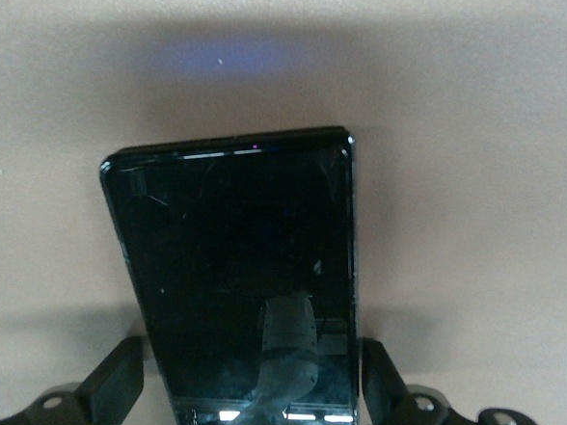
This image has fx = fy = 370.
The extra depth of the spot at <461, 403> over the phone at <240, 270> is 4.1 centimetres.
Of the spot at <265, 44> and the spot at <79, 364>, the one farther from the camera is the spot at <79, 364>.
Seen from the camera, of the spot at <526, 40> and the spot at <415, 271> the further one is the spot at <415, 271>.
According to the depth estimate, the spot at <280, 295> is 12.0 centimetres from the camera.
